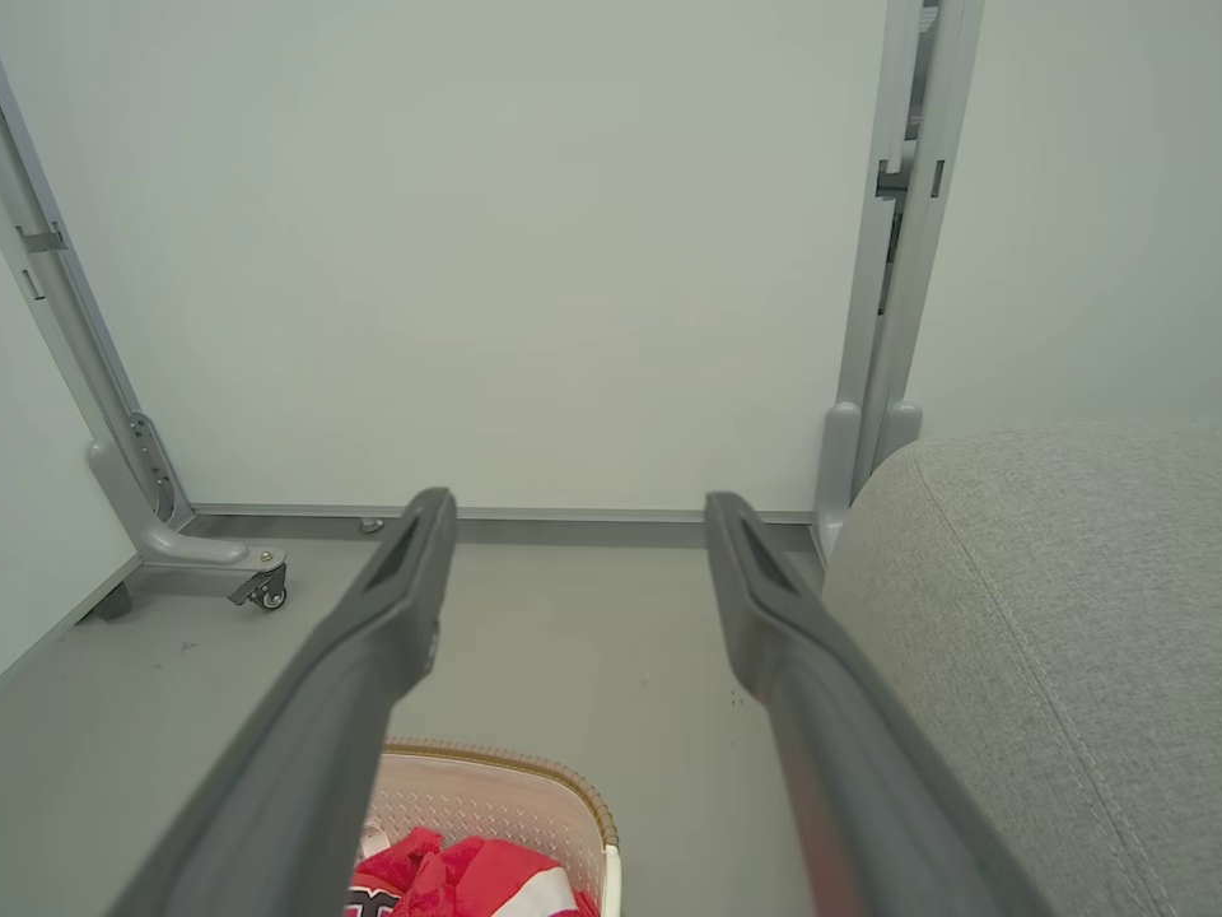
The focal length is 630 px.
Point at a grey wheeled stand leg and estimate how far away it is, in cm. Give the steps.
Position in the image: (176, 552)
Edges: (102, 487), (282, 603)
Size in the image = √((282 − 102)² + (603 − 487)²) = 214 px
Actual size ≈ 26.2 cm
Depth = focal length × actual size / size in the image = 630 × 26.2 / 214 = 77.1 cm
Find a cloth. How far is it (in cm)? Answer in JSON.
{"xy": [486, 876], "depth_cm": 43.4}
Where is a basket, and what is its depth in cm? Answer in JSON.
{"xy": [463, 791], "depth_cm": 46.5}
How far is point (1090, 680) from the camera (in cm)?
25.9
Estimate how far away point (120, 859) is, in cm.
54.8
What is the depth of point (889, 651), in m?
0.37
